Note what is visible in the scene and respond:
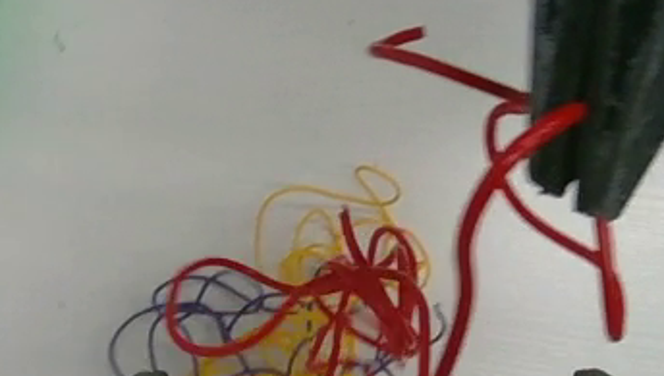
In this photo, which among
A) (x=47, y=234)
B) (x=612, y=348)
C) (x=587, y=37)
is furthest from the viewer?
(x=47, y=234)

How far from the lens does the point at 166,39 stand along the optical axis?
407mm

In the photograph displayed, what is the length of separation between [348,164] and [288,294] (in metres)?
0.066

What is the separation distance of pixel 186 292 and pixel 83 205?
0.062m

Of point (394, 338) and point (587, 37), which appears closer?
point (587, 37)

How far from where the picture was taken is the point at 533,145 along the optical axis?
0.393 feet

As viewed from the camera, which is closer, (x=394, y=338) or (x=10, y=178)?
(x=394, y=338)

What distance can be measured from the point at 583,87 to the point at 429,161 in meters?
0.272

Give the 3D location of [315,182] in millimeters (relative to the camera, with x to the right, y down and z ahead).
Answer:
(-7, -2, 387)

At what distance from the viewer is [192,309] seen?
374 millimetres

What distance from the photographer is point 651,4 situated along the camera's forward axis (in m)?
0.103

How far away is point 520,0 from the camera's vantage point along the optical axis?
1.324ft

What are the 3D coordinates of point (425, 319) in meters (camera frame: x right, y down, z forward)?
(0.042, 0.059, 0.367)

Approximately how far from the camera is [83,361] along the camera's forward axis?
0.371 m

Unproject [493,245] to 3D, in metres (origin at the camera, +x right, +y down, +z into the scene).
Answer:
(0.073, 0.027, 0.376)

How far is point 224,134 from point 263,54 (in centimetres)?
4.2

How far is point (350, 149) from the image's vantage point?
389 millimetres

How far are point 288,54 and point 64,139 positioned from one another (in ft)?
0.363

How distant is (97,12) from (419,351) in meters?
0.220

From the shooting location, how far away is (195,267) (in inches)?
14.93

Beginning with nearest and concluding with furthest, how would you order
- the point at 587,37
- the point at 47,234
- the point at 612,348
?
the point at 587,37 → the point at 612,348 → the point at 47,234

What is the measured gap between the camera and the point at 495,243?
1.234 ft

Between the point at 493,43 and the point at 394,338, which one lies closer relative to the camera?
the point at 394,338
